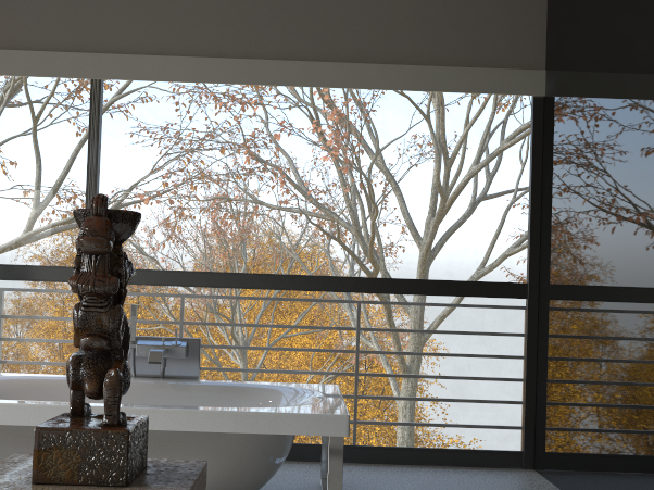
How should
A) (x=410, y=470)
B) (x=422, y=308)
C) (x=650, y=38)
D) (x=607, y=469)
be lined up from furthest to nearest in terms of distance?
(x=422, y=308) → (x=410, y=470) → (x=607, y=469) → (x=650, y=38)

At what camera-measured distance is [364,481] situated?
5.01 meters

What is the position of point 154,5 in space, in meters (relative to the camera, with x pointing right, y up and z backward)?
(-1.01, 1.40, -5.66)

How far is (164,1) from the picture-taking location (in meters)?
5.67

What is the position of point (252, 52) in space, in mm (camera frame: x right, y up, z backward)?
(-436, 1125, -5662)

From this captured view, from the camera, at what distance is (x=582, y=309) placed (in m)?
4.72

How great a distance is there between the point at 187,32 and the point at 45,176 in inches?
95.6

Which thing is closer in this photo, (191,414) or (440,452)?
(191,414)

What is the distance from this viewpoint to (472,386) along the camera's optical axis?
24.3 ft

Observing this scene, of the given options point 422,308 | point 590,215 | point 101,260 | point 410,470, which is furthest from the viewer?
point 422,308

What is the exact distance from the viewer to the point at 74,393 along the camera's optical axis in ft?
4.33

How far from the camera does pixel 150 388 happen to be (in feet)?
15.8

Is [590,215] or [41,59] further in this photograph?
[41,59]

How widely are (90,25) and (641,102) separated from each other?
3.23 m

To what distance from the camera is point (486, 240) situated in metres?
7.62

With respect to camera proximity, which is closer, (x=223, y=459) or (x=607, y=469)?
(x=223, y=459)

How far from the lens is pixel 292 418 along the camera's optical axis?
145 inches

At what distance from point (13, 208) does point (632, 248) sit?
510 cm

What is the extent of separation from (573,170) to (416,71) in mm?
1180

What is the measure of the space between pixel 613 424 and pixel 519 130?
15.2 m

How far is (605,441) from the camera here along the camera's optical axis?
14.0 feet

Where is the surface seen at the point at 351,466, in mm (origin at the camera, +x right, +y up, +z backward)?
(139, -1261, -5456)

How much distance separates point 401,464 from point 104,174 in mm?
3383
